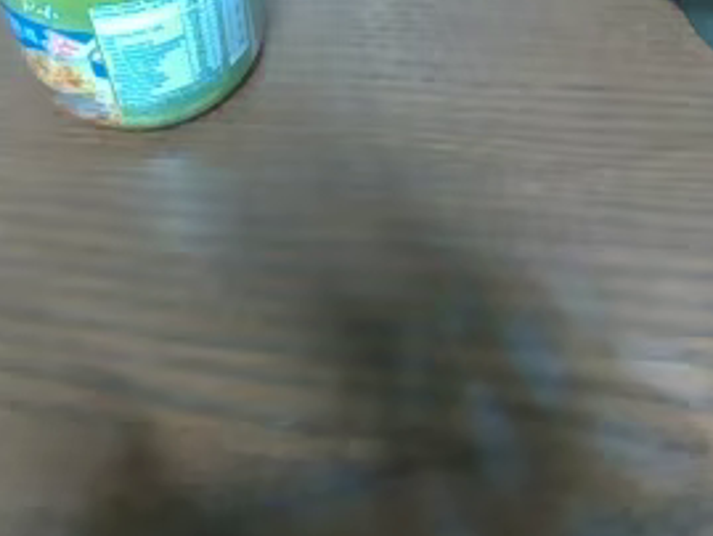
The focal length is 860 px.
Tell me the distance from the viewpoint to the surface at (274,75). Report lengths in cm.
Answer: The surface at (274,75) sits about 24.0 cm away.
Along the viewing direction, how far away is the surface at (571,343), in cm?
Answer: Depth: 20.4 cm.
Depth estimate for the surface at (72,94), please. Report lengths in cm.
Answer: That's 21.7 cm.
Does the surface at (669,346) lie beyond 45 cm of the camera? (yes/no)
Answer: No.
